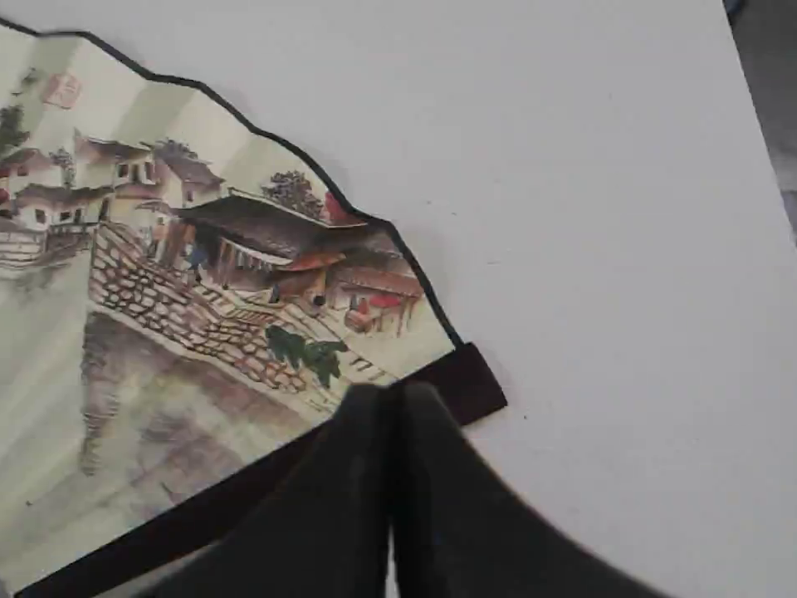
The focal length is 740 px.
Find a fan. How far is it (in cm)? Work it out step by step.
Position in the image: (132, 291)
Edges: (168, 77), (168, 559)
Size in pixels = 559 - 77 = 482 px
Physical size ~ 21.2 cm
Distance = focal length * physical size / size in pixels = 740 * 21.2 / 482 = 32.5 cm
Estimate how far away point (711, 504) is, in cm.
31.9
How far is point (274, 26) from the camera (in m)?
0.372
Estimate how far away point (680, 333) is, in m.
0.342
